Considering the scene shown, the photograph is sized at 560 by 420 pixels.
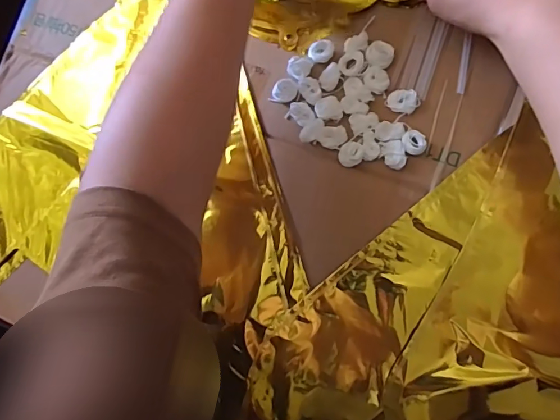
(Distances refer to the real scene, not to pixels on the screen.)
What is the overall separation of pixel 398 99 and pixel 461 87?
0.054 metres

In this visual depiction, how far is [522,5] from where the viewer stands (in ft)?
0.904

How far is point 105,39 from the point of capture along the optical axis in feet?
1.394

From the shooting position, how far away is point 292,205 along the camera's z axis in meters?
0.383

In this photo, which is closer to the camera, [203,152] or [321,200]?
[203,152]

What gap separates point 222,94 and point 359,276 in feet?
0.615

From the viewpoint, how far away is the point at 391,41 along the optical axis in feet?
1.240

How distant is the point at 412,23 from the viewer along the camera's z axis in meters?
0.377

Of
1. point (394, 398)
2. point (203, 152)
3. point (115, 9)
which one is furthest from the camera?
point (115, 9)

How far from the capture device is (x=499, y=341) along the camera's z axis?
13.70 inches

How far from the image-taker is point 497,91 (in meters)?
0.362

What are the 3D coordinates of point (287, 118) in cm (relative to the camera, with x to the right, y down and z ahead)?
(0.7, -8.1, 38.9)

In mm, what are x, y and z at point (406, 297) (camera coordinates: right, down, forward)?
(107, 74, 365)

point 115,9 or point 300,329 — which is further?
point 115,9

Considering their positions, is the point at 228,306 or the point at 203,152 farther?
the point at 228,306

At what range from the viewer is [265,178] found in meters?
0.387

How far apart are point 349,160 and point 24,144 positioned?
0.320 meters

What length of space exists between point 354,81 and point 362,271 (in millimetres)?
164

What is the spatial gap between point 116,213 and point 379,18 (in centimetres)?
28.0

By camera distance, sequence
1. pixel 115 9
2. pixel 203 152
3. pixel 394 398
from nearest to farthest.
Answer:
pixel 203 152, pixel 394 398, pixel 115 9

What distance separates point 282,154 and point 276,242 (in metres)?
0.078

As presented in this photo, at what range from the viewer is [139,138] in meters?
0.259

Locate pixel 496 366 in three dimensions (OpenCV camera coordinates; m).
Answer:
(0.170, 0.123, 0.341)
